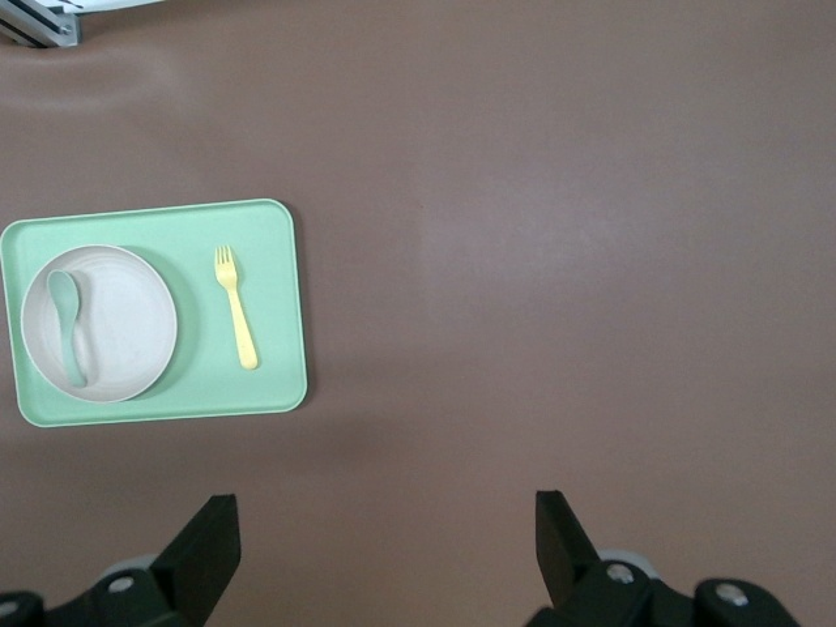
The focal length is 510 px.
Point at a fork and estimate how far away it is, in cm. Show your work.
Pixel: (235, 307)
Edges: (220, 246), (249, 370)
Size in the image = √((249 − 220)² + (370 − 246)²) = 127 px
Physical size ≈ 16.0 cm
Depth = focal length × physical size / size in the image = 510 × 16.0 / 127 = 64.3 cm
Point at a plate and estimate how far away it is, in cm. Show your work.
Pixel: (116, 327)
Edges: (99, 246), (99, 402)
Size in the image = 402 − 246 = 156 px
Physical size ≈ 19.8 cm
Depth = focal length × physical size / size in the image = 510 × 19.8 / 156 = 64.7 cm
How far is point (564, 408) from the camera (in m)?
0.623
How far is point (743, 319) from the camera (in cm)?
60.7
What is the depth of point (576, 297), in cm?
61.5
